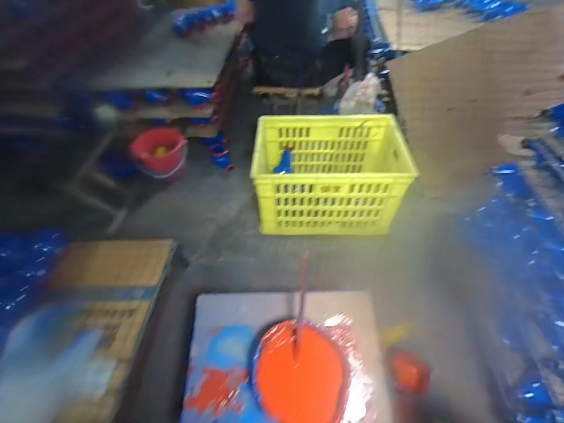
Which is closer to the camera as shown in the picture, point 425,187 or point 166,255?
point 166,255

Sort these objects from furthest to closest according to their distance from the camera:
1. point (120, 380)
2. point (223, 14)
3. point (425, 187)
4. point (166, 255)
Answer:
point (223, 14) → point (425, 187) → point (166, 255) → point (120, 380)

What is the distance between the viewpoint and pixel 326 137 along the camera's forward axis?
1071mm

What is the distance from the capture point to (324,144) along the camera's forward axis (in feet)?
3.580

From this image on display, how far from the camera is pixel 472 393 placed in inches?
27.63

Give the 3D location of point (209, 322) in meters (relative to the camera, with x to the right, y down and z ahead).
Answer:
(-0.150, 0.229, 0.565)

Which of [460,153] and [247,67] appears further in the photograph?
[247,67]

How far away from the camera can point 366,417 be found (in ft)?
1.623

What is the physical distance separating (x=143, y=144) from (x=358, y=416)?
1133 millimetres

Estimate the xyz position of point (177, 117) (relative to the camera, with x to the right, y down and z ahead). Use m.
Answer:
(-0.465, -0.418, 1.213)

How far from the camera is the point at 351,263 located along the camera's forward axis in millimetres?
988

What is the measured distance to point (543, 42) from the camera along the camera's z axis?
3.452 ft

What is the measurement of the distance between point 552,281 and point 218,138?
121.4cm

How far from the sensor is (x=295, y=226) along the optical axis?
100.1 centimetres

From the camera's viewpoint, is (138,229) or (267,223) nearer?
(267,223)

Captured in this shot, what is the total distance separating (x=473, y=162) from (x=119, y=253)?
1316mm

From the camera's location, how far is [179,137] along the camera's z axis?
1230 millimetres

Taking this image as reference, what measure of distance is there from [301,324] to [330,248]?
1.737ft

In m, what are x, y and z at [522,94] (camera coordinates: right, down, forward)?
(0.985, -0.481, 1.120)

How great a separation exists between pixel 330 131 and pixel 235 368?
33.52 inches

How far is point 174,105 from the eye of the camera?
3.898 feet

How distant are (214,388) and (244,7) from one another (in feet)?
5.603

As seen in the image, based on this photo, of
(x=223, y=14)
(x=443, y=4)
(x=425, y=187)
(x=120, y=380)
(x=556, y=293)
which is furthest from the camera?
(x=223, y=14)
